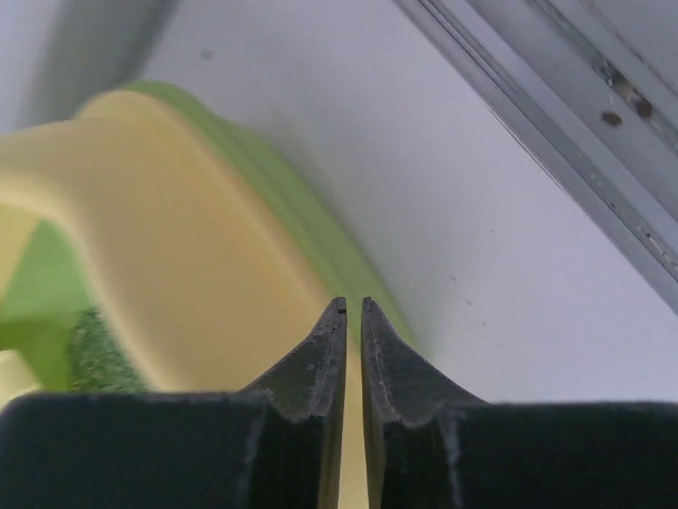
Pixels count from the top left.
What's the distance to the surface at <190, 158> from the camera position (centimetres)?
21.0 cm
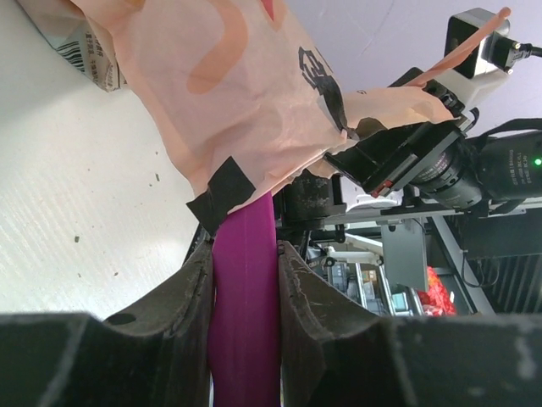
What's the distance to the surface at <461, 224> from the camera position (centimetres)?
97.8 cm
